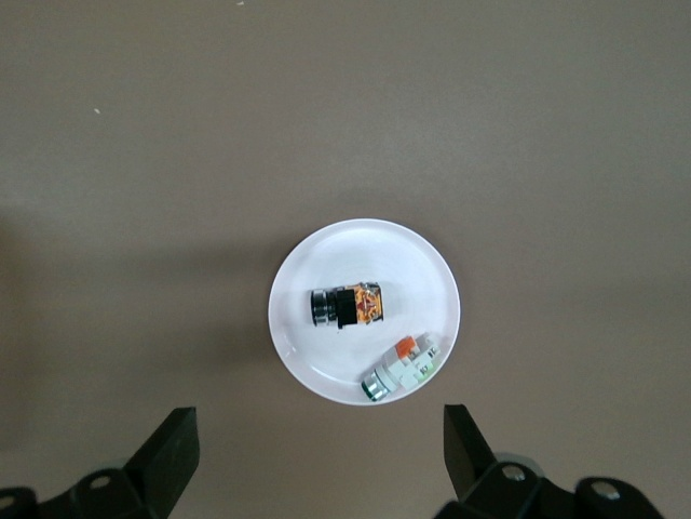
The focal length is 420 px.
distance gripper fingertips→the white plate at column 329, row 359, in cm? 26.3
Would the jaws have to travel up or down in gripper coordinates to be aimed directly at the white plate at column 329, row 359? down
